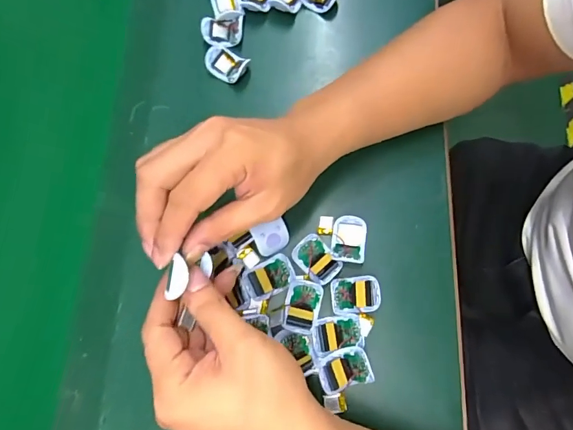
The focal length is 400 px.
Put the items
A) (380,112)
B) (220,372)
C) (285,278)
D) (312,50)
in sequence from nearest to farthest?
(220,372) → (380,112) → (285,278) → (312,50)

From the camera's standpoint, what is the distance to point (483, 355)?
0.47m

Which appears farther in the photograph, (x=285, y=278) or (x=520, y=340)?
(x=520, y=340)

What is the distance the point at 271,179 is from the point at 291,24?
9.30 inches

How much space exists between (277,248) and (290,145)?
0.387ft

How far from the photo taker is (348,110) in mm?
313

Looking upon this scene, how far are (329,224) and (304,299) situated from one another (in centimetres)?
7.0

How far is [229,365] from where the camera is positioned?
0.26m

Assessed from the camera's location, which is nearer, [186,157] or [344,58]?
[186,157]

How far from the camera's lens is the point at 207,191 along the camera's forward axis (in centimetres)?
25.5

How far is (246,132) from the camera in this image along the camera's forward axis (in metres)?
0.26

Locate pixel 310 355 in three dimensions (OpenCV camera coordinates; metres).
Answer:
(0.021, 0.115, 0.342)

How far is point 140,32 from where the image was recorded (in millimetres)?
466

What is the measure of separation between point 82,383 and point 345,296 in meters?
0.24

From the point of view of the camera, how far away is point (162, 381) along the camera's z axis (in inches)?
10.00

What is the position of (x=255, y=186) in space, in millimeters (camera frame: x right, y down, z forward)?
(-20, -20, 272)

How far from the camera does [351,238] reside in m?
0.36

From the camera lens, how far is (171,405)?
0.814 ft

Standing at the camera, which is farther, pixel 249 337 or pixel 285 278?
pixel 285 278

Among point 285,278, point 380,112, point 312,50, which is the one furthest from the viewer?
point 312,50

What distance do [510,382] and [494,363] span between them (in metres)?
0.02

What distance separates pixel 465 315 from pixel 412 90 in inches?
11.95

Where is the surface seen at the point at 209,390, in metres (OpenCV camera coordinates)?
(-0.043, 0.101, 0.250)
